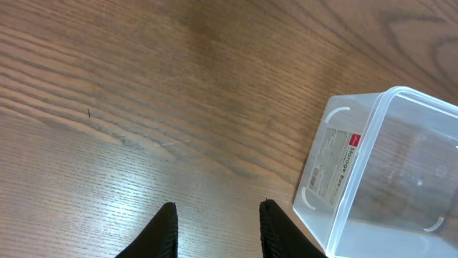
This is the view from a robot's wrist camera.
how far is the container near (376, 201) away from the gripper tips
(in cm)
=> 34.1 cm
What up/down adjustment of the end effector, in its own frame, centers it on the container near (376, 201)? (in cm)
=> 17.6 cm down
